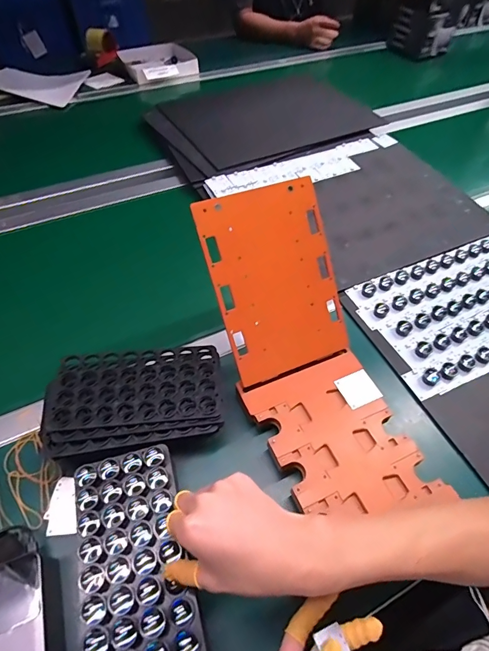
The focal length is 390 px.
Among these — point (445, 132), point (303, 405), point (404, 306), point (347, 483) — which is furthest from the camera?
point (445, 132)

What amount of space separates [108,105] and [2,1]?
1146 mm

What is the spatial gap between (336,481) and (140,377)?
261mm

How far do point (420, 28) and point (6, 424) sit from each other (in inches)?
59.03

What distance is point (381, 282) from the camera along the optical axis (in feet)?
2.126

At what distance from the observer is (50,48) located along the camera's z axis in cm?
183.1

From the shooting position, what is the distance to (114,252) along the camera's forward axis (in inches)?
29.33

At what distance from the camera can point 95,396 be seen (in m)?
0.456

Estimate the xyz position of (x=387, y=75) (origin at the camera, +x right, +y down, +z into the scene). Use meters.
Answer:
(0.527, -0.924, 1.428)

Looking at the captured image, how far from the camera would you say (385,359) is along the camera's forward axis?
1.884 feet

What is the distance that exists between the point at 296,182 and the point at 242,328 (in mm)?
194

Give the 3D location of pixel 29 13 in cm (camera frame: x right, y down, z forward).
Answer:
(-95.3, -138.0, 170.8)

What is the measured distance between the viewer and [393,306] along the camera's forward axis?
0.619 m

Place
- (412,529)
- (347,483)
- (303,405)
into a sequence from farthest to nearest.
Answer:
(303,405), (347,483), (412,529)

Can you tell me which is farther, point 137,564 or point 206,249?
point 206,249

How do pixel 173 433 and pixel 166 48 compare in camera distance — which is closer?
pixel 173 433

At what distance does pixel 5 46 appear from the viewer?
1767 mm

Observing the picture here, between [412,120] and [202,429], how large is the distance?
122.6 cm

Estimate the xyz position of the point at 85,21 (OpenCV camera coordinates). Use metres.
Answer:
(-0.724, -1.388, 1.759)

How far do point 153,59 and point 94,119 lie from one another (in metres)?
0.331

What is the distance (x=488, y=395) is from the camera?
21.41 inches

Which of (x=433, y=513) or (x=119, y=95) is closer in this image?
(x=433, y=513)

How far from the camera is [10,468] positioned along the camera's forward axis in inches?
18.32
